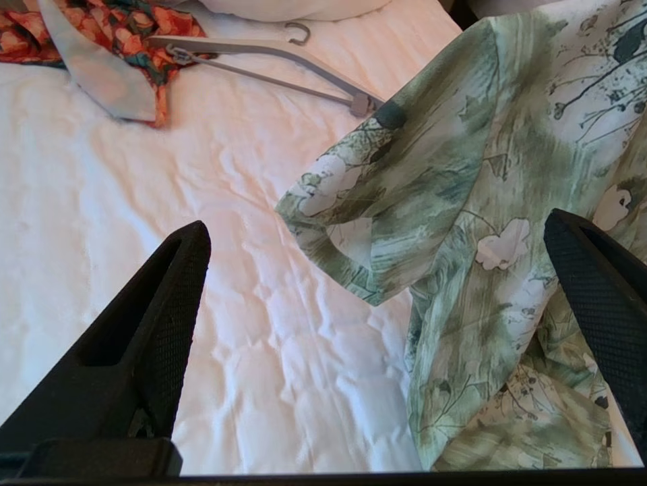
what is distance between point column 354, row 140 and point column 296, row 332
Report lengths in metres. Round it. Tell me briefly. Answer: It comes to 0.32 meters.
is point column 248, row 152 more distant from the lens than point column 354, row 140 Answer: Yes
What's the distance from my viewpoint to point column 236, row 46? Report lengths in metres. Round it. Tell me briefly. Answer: About 0.80 meters.
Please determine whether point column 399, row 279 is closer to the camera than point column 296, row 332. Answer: Yes
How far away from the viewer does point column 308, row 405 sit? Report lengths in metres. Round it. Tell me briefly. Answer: I'd say 0.47 meters.
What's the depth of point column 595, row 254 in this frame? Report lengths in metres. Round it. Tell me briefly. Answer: I'd estimate 0.10 meters.
